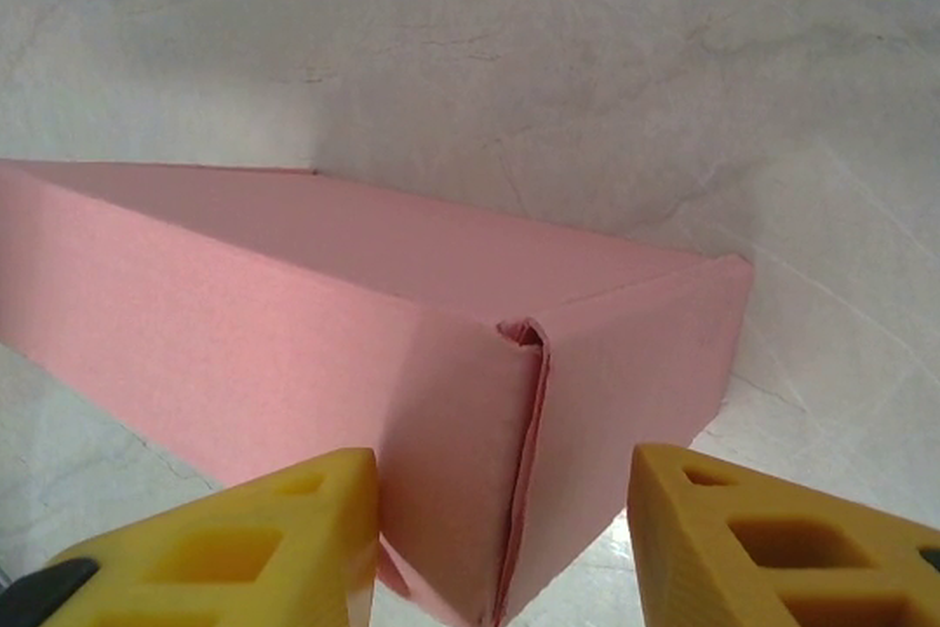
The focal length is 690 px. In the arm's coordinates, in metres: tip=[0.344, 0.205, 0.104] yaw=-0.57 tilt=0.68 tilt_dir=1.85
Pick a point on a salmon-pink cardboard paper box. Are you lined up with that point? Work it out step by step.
Salmon-pink cardboard paper box: at (267, 319)
Going straight down, the gripper lands at: (504, 484)
Error right in the picture ≈ -0.037 m
Error up in the picture ≈ 0.020 m
Picture right, in the arm's axes = (cos(yaw), sin(yaw)) = (cos(-0.57), sin(-0.57)) = (0.842, -0.540)
Picture up, in the arm's axes = (-sin(yaw), cos(yaw)) = (0.540, 0.842)
Move = error right * picture right + error up * picture up = -0.037 * (0.842, -0.540) + 0.020 * (0.540, 0.842) = (-0.020, 0.037) m
Target = tip + move = (0.344, 0.205) + (-0.020, 0.037) = (0.324, 0.242) m
Distance to move = sqrt((-0.020)^2 + 0.037^2) = 0.042 m
Lined up (within 0.02 m)? 0.042 >= 0.02, so no
